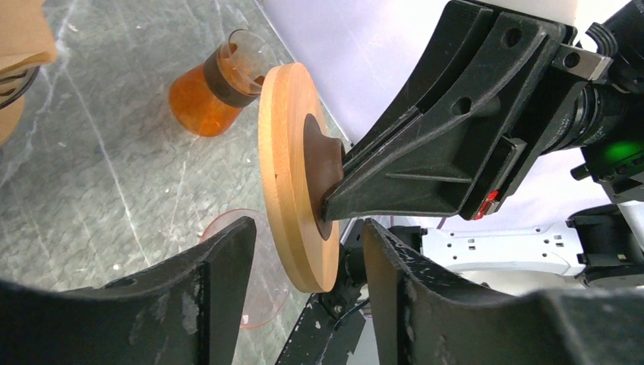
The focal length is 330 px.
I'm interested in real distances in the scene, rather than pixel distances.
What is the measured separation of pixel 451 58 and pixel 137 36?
413mm

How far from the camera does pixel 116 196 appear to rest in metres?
0.340

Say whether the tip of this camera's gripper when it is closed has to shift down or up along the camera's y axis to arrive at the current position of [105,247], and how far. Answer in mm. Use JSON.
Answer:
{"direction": "down", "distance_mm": 44}

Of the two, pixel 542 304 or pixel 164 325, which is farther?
pixel 164 325

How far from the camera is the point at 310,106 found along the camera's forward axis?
0.570 feet

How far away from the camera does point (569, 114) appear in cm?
17.3

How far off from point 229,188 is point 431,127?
348 millimetres

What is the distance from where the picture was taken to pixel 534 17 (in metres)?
0.137

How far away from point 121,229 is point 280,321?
0.767 feet

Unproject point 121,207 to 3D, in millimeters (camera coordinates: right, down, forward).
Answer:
(-209, 24, 341)

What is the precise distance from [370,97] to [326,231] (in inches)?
22.68

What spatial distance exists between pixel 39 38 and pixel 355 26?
1.818 feet

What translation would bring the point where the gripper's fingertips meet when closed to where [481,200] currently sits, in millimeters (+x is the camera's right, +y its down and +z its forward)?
(91, -9, 23)

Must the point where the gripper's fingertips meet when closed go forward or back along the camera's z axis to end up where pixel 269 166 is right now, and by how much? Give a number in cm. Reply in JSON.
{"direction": "back", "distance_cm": 2.4}

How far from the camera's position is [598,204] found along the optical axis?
0.631m

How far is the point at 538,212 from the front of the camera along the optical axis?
69.1 centimetres

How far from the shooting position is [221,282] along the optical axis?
0.098m

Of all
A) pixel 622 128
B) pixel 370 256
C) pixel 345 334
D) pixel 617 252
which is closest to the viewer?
pixel 370 256

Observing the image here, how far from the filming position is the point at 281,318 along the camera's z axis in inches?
17.60

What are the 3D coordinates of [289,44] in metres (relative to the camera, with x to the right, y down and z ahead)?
(-0.065, -0.291, 0.679)

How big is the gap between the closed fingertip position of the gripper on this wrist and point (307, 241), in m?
0.012

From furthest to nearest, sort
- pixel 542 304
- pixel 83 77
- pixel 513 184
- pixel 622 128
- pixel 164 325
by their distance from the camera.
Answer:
pixel 83 77
pixel 622 128
pixel 513 184
pixel 164 325
pixel 542 304

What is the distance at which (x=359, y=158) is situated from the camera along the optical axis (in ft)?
0.530

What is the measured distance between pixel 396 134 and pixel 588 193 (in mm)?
674

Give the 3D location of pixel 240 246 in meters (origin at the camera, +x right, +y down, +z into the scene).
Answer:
(-0.030, 0.023, 0.120)

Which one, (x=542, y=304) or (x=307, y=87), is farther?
(x=307, y=87)
